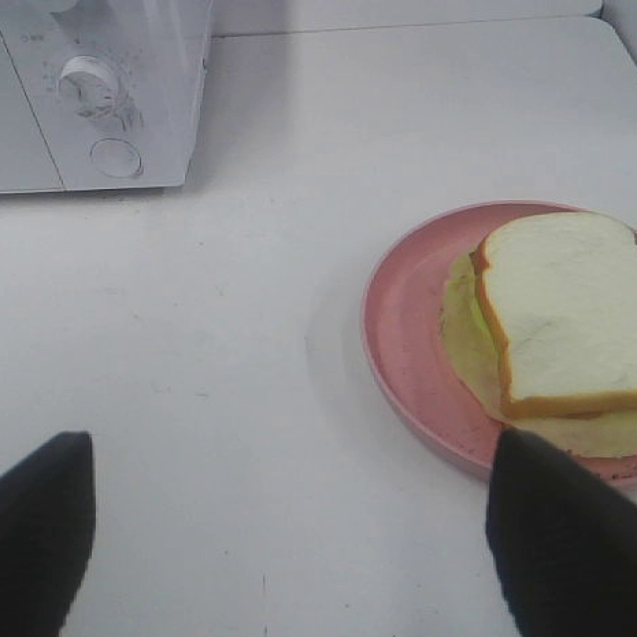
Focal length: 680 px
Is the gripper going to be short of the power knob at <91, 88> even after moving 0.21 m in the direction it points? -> Yes.
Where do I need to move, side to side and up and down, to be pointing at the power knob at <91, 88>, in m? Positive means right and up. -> (-0.120, 0.044)
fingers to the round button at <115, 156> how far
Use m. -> 0.422
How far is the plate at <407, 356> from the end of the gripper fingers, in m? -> 0.308
